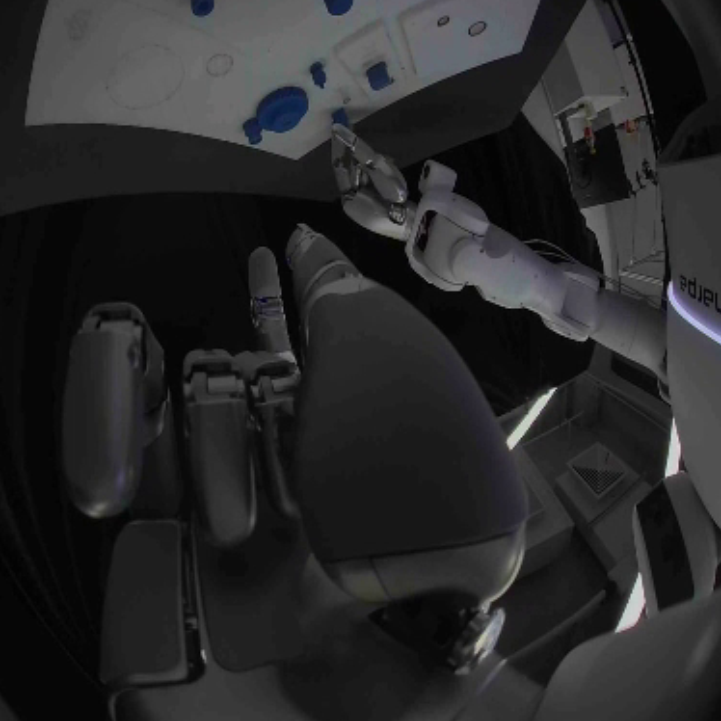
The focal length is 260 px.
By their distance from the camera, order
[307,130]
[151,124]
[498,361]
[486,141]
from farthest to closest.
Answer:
[498,361] → [486,141] → [307,130] → [151,124]

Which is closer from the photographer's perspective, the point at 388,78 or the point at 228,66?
the point at 228,66

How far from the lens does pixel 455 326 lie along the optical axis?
120.8cm

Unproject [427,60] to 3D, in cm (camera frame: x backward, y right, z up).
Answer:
(-21.6, 9.1, 27.5)

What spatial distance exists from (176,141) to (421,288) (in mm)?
1053

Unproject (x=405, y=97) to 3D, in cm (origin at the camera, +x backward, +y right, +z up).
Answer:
(-29.9, 7.9, 30.5)

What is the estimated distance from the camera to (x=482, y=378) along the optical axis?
132.7 cm

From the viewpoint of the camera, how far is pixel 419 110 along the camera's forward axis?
35.3 centimetres

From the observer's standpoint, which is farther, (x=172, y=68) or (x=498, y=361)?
(x=498, y=361)

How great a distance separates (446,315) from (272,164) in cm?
98.6

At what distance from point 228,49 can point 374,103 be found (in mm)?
230

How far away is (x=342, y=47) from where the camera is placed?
0.17 m

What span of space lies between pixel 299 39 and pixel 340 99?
0.12 meters

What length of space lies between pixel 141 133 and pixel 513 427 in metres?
2.50

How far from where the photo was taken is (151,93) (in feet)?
0.39

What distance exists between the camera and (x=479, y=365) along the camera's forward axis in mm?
1292

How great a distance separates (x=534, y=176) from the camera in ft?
3.44

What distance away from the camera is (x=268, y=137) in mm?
282

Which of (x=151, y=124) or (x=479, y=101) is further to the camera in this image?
(x=479, y=101)

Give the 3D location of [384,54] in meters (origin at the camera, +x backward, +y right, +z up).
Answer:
(-0.189, 0.035, 0.247)

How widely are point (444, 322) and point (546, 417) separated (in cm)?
246.1

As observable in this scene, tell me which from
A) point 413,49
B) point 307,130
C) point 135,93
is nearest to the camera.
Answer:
point 135,93

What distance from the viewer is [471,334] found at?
1.23m
